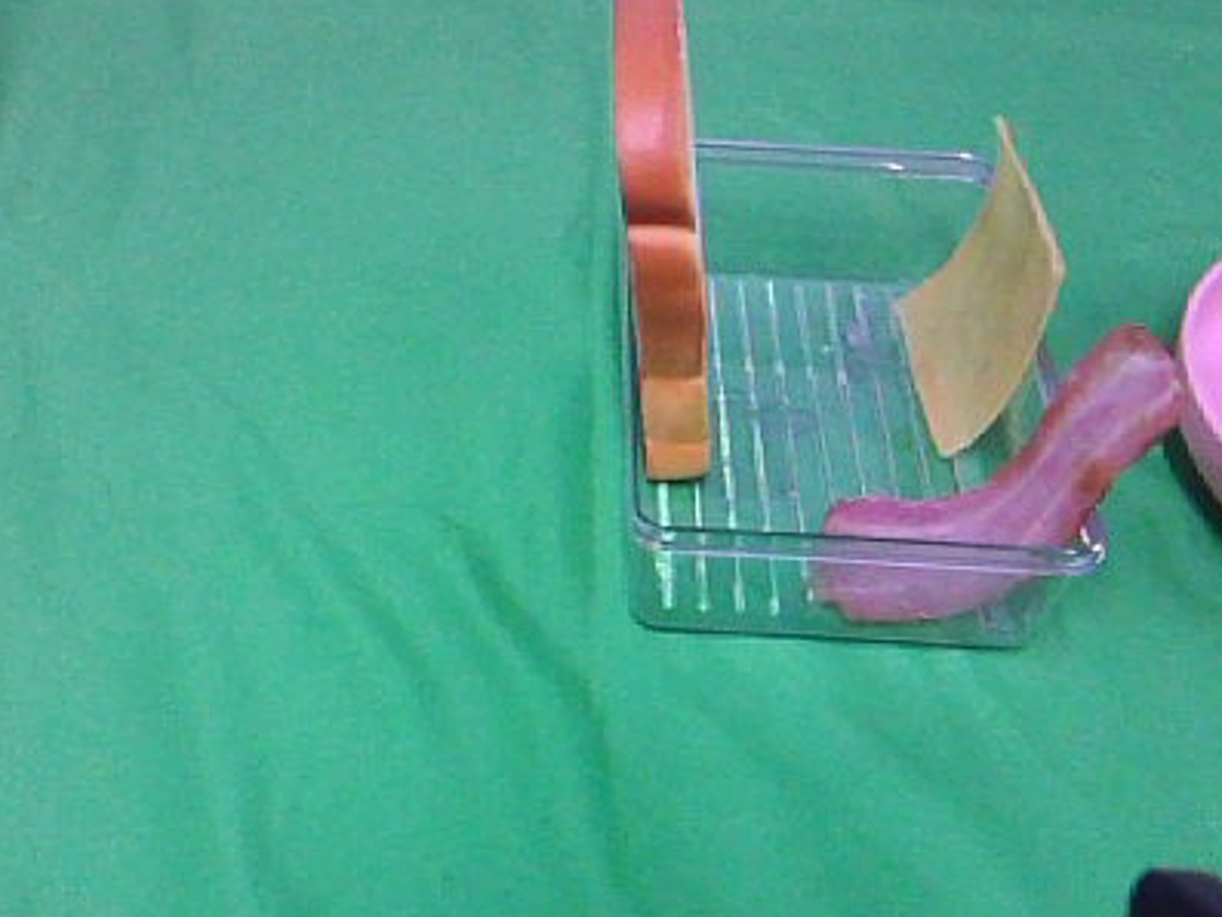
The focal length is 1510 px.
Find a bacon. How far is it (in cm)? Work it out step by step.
Position in the image: (1125, 395)
Endpoints: (835, 604), (1184, 383)
Span in pixels = √((1184 - 835)² + (604 - 383)²) = 413 px
Physical span ≈ 11.2 cm
Distance from the camera = focal length · physical span / span in pixels = 1510 · 11.2 / 413 = 40.9 cm
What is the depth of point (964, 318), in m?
0.524
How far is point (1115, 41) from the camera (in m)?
0.697
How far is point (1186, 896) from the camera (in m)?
0.111
